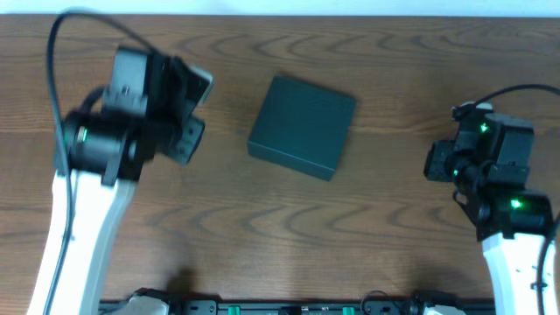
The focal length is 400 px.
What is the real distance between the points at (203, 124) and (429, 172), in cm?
36.7
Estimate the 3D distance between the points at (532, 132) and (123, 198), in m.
0.49
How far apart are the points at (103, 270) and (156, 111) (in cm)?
20.5
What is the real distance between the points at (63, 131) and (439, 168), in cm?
53.7
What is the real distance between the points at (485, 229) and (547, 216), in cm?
6.8
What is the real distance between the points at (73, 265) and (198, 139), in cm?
23.8
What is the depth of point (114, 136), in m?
0.38
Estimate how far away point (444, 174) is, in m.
0.65
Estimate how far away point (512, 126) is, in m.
0.51
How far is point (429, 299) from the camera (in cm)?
68.4
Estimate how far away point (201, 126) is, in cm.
55.7
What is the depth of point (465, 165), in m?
0.59
